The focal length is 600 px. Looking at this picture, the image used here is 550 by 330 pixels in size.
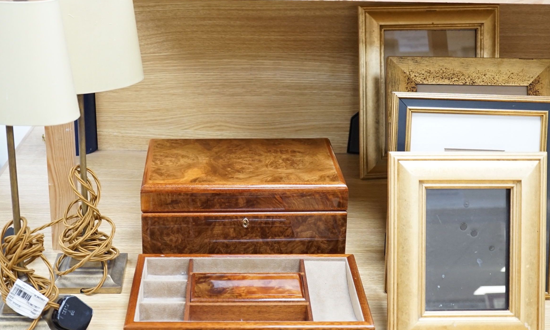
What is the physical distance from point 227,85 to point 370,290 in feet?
2.08

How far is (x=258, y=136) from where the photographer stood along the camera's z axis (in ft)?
4.68

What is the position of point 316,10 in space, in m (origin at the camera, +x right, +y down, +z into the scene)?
(0.09, -0.34, 1.32)

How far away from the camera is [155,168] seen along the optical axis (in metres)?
0.99

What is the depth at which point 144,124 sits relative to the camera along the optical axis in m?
1.42

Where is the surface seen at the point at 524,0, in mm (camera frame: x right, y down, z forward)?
(386, -256, 940)

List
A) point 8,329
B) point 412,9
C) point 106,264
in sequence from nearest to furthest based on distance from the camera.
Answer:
point 8,329, point 106,264, point 412,9

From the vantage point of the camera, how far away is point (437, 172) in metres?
0.83

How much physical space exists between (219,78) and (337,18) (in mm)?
298

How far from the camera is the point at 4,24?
0.64 meters

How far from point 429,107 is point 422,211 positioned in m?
0.20

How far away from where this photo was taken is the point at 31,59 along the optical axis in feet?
2.15

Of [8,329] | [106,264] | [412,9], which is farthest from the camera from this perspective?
[412,9]

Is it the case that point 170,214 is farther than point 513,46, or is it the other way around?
point 513,46

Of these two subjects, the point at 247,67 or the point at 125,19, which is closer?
the point at 125,19

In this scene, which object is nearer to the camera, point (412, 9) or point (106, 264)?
point (106, 264)

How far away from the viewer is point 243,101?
140 centimetres

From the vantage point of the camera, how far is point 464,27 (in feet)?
4.00

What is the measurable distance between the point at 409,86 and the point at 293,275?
41cm

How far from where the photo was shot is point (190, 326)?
0.77 meters

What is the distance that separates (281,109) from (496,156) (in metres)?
0.65

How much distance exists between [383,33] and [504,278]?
590 millimetres

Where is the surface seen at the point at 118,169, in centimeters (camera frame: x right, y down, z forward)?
(-35, 1, 134)
